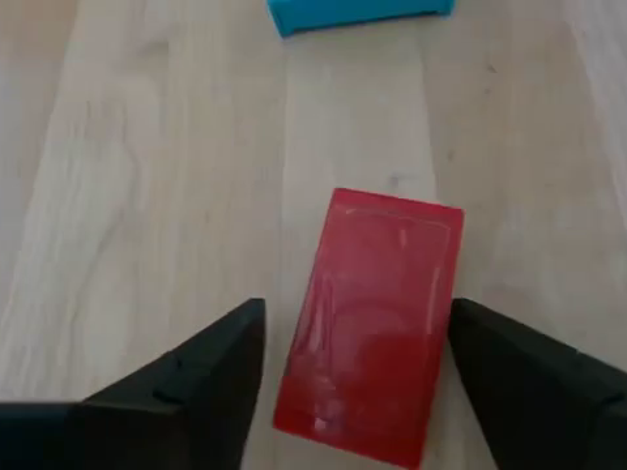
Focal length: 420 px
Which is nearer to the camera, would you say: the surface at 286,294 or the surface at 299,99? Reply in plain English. The nearer to the camera, of the surface at 286,294 and the surface at 299,99, is the surface at 286,294.
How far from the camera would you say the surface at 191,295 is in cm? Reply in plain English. Measured from the camera, the surface at 191,295 is 12.6cm away.
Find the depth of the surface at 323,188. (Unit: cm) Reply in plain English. The camera sees the surface at 323,188 at a depth of 13.0cm.
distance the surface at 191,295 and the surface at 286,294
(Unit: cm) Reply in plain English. From the surface at 191,295 to the surface at 286,294 it is 2.9cm.
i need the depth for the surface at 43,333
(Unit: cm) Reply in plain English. From the viewpoint of this photo, the surface at 43,333 is 13.2cm away.
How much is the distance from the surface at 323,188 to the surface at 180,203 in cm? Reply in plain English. The 3D distance between the surface at 323,188 and the surface at 180,203 comes to 4.7cm.
